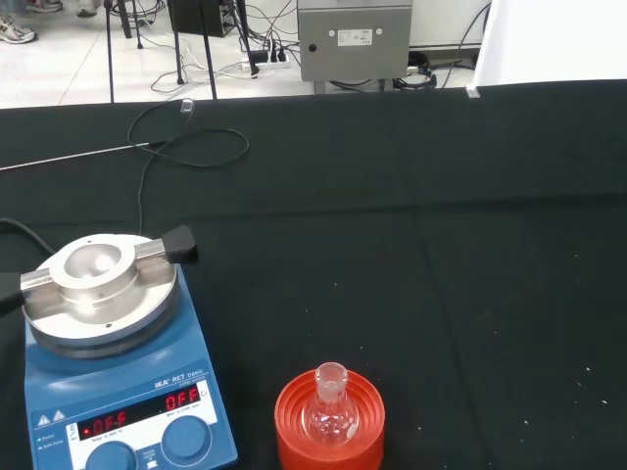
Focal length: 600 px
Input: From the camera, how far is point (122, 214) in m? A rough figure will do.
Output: around 0.81 meters
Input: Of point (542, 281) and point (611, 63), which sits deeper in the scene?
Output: point (611, 63)
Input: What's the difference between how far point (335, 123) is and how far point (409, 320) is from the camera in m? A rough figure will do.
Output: around 0.33 meters
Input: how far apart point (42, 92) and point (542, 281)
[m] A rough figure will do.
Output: around 2.48 meters
